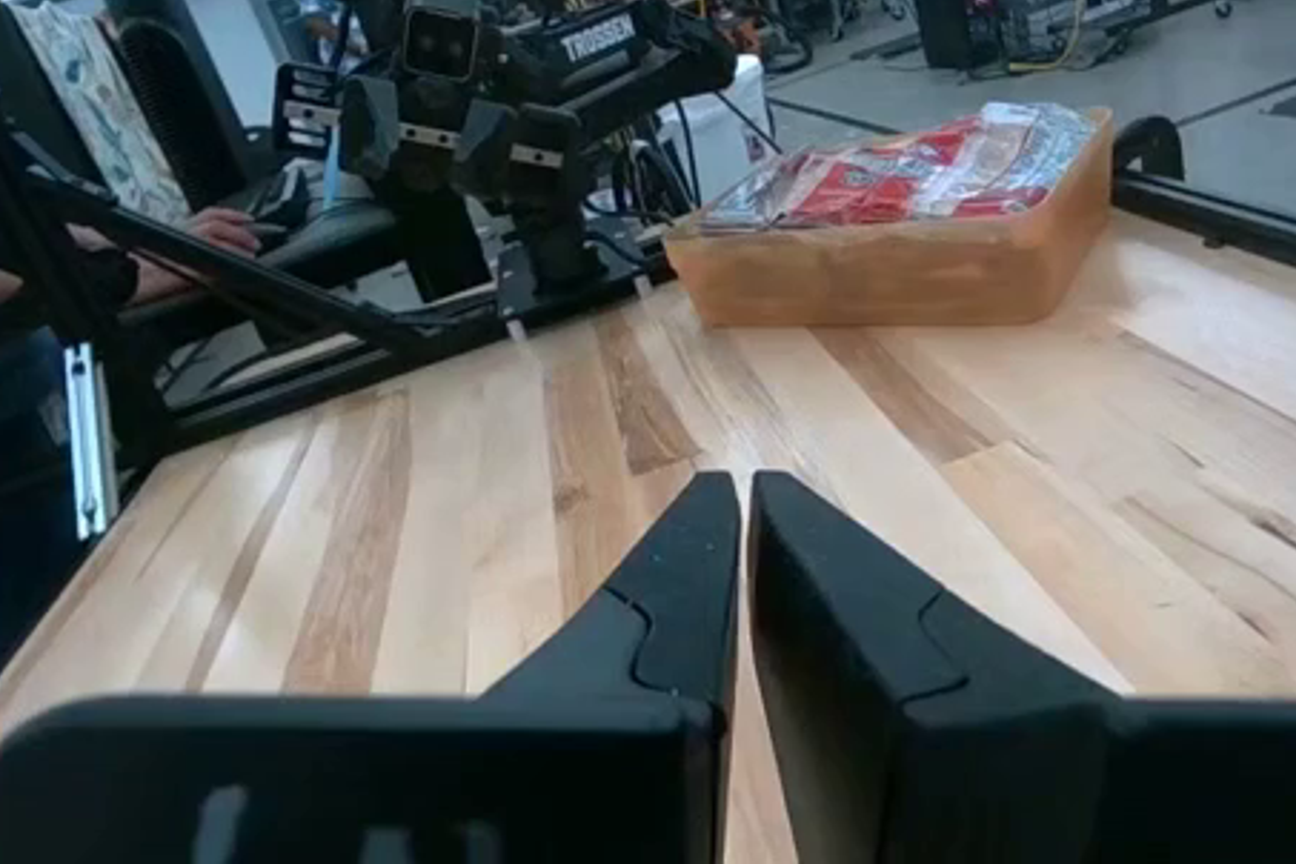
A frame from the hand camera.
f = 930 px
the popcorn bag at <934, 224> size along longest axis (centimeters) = 27.1
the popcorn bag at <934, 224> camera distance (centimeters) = 53.4
